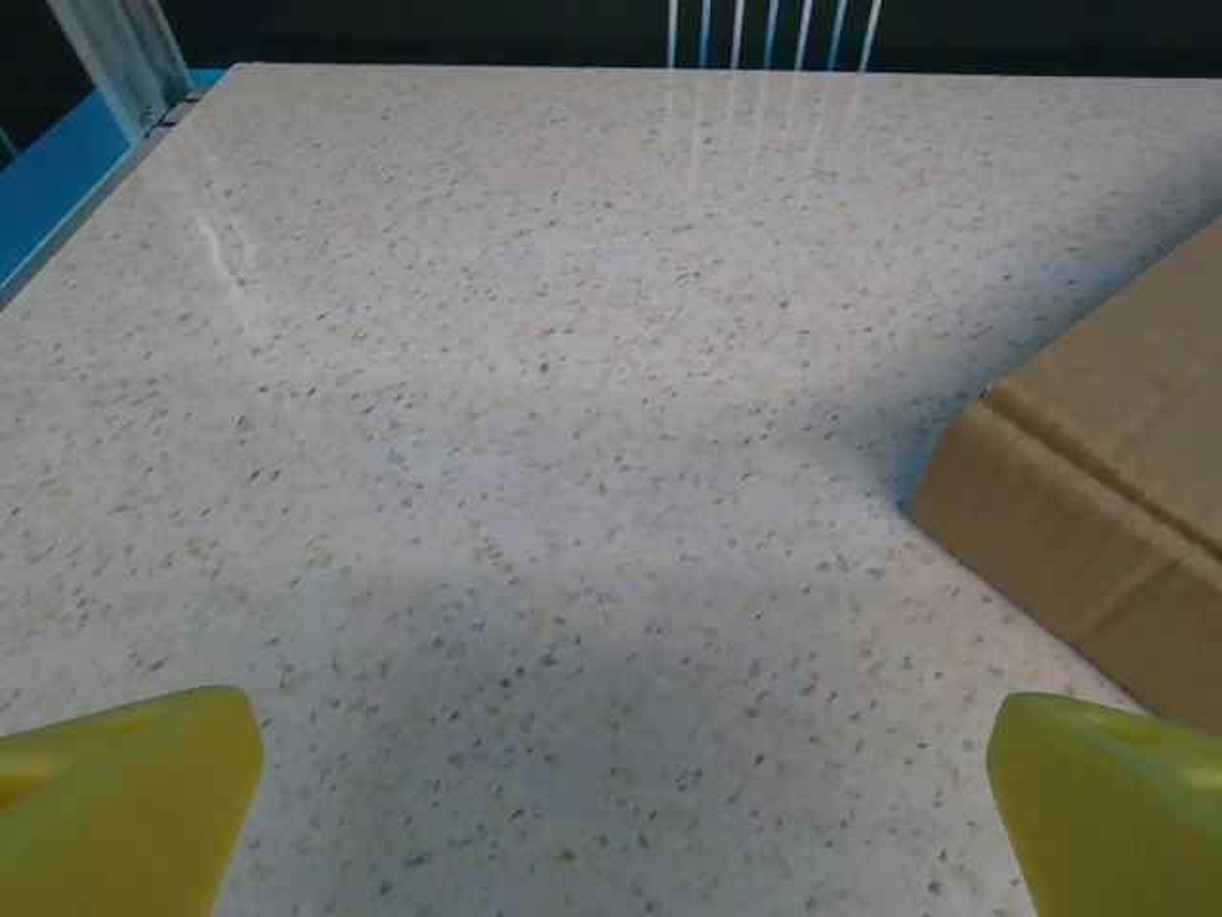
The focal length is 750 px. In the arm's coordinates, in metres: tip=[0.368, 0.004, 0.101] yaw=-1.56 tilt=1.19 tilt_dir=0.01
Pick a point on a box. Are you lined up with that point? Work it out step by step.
Box: at (1072, 486)
Spot straight below the gripper: (620, 888)
Gap right in the picture ~ 0.102 m
Gap up in the picture ~ 0.071 m
Picture right, in the arm's axes = (cos(yaw), sin(yaw)) = (cos(-1.56), sin(-1.56)) = (0.011, -1.000)
Picture up, in the arm's axes = (-sin(yaw), cos(yaw)) = (1.000, 0.011)
Move = gap right * picture right + gap up * picture up = 0.102 * (0.011, -1.000) + 0.071 * (1.000, 0.011) = (0.072, -0.101) m
New position = tip + move = (0.368, 0.004) + (0.072, -0.101) = (0.440, -0.097) m
Length of the move = sqrt(0.072**2 + (-0.101)**2) = 0.124 m
Lined up (within 0.02 m)? 0.124 >= 0.02, so no
